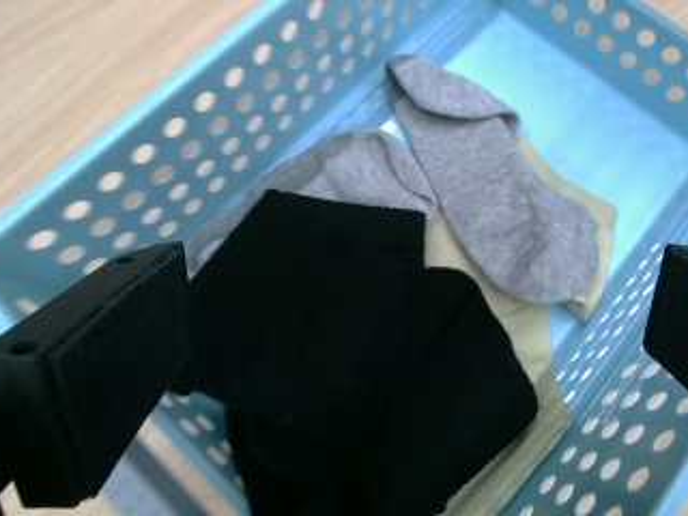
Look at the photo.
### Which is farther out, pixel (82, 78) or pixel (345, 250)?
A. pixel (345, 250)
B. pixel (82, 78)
B

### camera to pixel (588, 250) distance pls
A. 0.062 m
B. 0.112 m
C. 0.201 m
C

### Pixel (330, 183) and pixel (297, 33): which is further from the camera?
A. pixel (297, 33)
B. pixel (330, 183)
B

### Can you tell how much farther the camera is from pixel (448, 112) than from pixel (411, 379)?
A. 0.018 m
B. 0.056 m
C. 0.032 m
B

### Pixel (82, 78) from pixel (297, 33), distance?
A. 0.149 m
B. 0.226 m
A

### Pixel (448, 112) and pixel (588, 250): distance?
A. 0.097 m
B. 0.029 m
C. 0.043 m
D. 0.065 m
A

